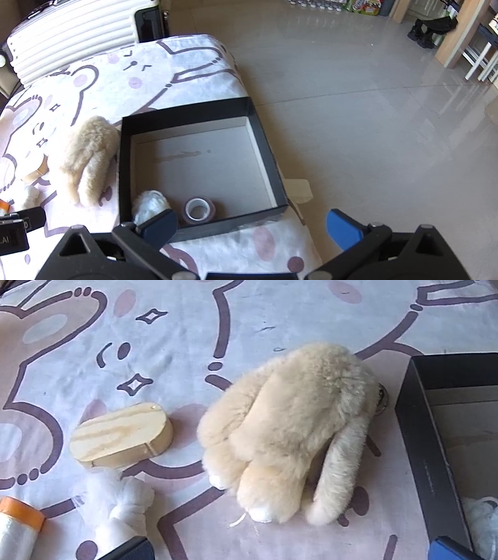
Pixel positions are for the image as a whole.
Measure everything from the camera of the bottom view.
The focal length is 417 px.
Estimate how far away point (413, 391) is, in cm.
31.2
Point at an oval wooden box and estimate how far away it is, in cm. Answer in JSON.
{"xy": [123, 434], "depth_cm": 33.6}
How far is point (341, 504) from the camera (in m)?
0.29
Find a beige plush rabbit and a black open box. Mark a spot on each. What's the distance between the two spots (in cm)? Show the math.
Beige plush rabbit: pixel (286, 427), depth: about 28.5 cm
Black open box: pixel (420, 450), depth: about 31.1 cm
Offset in the image plane: about 10.4 cm
Depth offset = 31.1 - 28.5 = 2.6 cm
Total distance = sqrt(offset in the image plane^2 + depth offset^2) = sqrt(10.4^2 + 2.6^2) = 10.7 cm
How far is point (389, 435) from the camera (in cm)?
35.3
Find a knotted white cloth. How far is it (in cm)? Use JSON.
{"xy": [123, 508], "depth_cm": 29.1}
